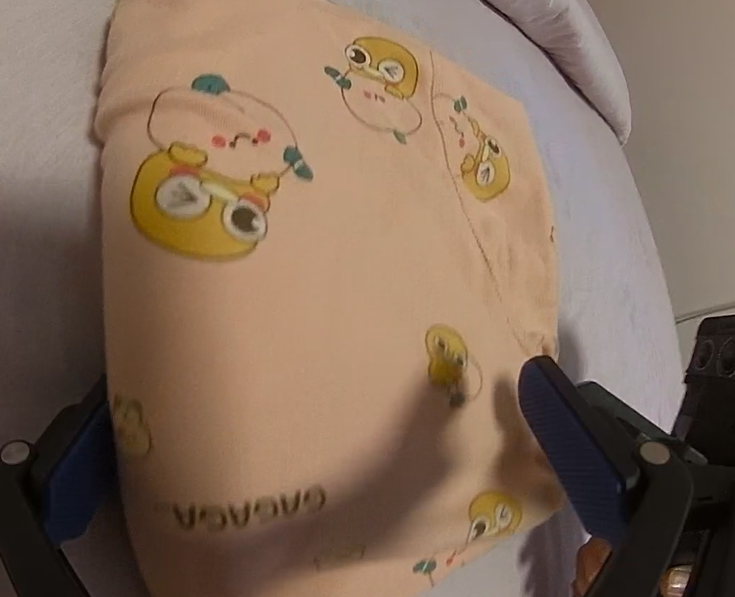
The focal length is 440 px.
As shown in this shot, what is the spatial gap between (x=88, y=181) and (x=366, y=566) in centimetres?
12.2

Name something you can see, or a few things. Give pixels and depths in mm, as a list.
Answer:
- peach garment (311,225): 106 mm

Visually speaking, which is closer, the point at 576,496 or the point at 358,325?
the point at 576,496

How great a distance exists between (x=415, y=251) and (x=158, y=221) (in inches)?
2.99

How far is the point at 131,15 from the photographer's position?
93mm

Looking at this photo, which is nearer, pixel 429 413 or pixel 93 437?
pixel 93 437

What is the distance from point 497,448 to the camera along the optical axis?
135mm

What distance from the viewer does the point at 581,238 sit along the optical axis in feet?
1.038

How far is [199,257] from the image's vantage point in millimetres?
84

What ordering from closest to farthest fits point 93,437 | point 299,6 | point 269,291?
point 93,437 < point 269,291 < point 299,6

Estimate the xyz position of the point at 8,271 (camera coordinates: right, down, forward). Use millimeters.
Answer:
(-79, -3, 74)

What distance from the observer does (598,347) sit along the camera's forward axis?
0.944ft

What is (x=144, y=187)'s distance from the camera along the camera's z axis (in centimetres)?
8.1

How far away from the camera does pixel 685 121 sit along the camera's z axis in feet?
2.563

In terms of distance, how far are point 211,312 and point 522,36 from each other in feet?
1.473

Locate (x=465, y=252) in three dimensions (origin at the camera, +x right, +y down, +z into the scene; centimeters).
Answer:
(3.4, -1.5, 14.9)

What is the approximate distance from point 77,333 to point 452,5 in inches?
12.76

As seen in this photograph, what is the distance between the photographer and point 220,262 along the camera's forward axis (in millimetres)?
87
